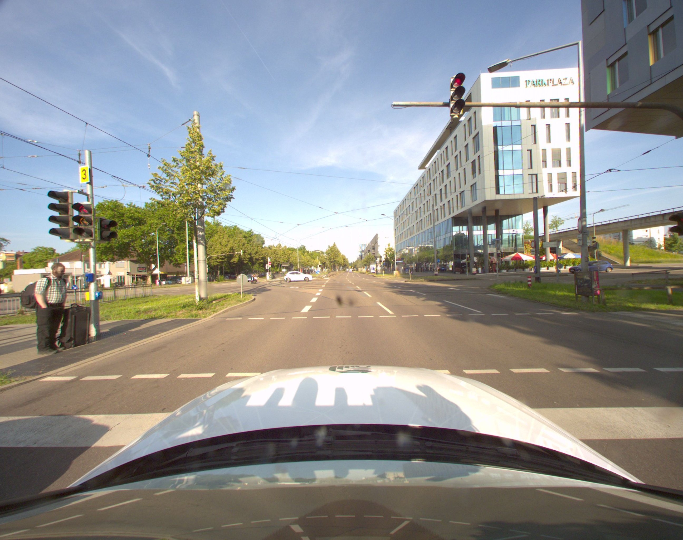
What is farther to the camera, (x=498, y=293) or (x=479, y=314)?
(x=498, y=293)

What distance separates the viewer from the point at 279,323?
24.1ft

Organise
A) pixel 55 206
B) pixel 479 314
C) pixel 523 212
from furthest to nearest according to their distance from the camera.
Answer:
1. pixel 523 212
2. pixel 479 314
3. pixel 55 206

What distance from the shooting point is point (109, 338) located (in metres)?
5.93

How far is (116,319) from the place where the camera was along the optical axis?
28.6 ft

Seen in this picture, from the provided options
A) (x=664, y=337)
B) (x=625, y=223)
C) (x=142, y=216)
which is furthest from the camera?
(x=142, y=216)

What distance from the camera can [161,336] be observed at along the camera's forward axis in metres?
6.21

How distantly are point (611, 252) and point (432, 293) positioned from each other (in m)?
57.3

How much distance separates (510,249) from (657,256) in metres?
25.6

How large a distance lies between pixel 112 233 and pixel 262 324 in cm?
424

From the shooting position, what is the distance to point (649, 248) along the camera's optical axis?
166 feet

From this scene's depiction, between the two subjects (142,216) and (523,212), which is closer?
(142,216)

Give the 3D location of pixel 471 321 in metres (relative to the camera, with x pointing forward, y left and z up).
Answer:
(7.05, -3.46, -1.44)

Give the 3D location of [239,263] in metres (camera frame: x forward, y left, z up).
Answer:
(65.89, 27.40, 1.39)

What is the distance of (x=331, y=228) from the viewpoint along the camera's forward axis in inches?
1031

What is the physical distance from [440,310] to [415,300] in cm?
281

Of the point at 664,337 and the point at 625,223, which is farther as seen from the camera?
the point at 625,223

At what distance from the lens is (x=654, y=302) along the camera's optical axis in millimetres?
9012

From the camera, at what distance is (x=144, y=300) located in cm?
1589

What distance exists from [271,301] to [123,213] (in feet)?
142

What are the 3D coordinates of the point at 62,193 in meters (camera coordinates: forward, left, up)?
(5.69, 6.32, 1.64)

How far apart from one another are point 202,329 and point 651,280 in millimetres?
28879

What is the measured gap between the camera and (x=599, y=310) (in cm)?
812
